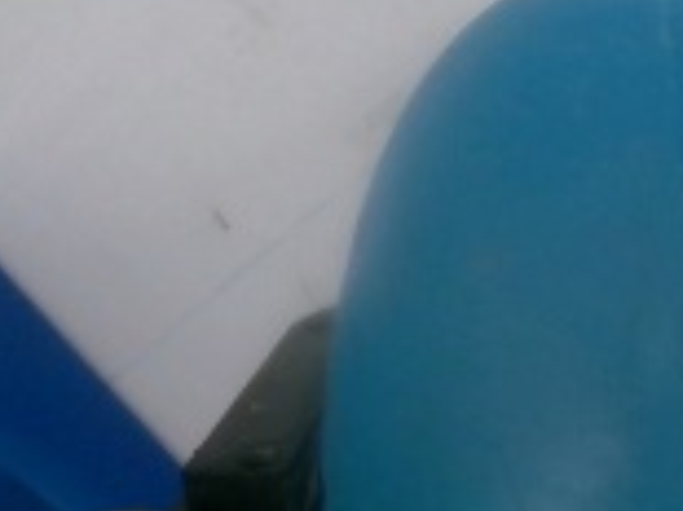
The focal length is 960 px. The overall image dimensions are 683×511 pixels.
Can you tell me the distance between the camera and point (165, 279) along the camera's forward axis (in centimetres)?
22.9

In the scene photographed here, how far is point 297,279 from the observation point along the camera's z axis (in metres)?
0.22

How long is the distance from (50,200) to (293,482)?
0.550 ft

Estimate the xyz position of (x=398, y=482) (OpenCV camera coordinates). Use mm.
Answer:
(4, 17, 73)

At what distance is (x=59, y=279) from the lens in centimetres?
23.5

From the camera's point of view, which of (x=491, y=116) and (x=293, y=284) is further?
(x=293, y=284)

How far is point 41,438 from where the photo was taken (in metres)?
0.21

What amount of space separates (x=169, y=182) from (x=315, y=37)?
0.05 metres

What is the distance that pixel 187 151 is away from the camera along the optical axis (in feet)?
0.73

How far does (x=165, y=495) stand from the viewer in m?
0.23

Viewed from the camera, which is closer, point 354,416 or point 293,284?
point 354,416

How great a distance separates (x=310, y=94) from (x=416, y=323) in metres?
0.14

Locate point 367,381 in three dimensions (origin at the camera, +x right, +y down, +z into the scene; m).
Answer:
(0.002, 0.010, 0.078)

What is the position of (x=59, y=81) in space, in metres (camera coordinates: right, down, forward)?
(-0.058, -0.037, 0.225)

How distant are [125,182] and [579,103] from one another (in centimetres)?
16.0

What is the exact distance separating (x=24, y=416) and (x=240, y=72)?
3.31 inches

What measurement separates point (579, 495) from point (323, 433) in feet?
0.08

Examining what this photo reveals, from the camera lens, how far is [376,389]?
0.08 metres

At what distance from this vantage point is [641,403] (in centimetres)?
6.6

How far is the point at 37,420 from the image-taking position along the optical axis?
21.6 centimetres
